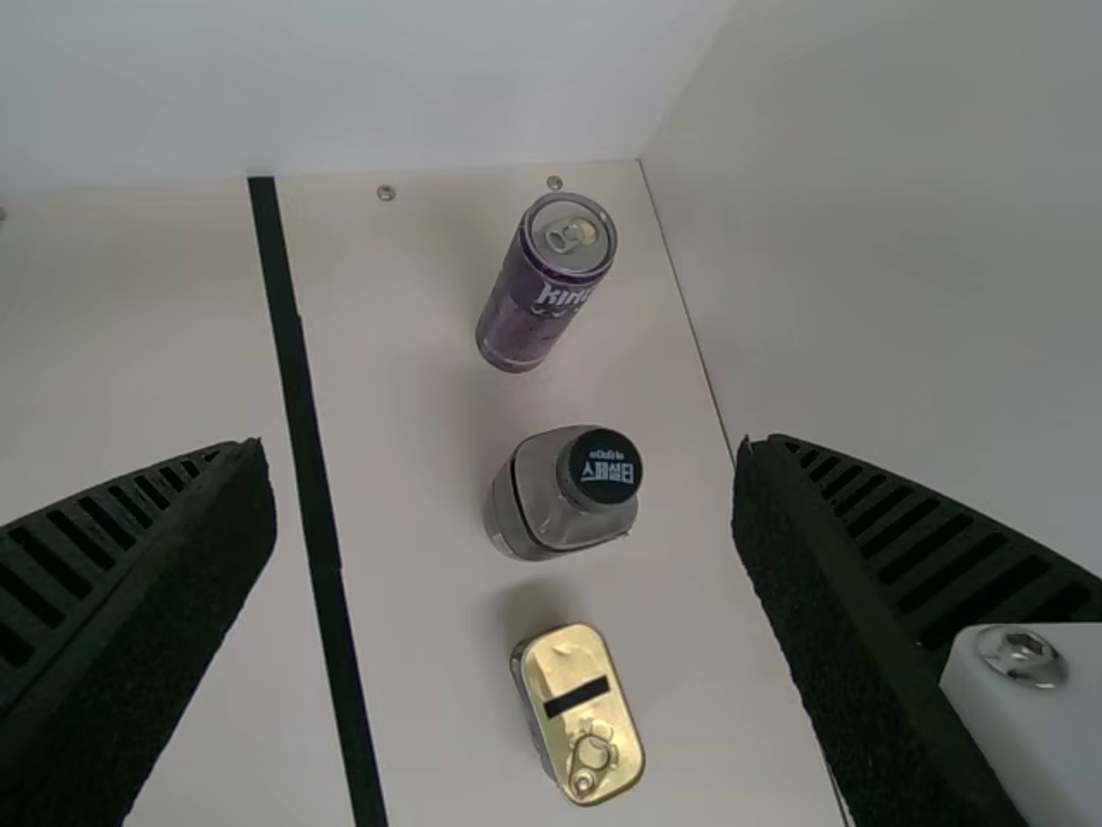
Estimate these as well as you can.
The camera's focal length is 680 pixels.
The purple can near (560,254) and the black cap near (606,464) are 12 centimeters apart.
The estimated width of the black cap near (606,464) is 4 centimeters.
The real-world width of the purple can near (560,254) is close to 5 centimeters.
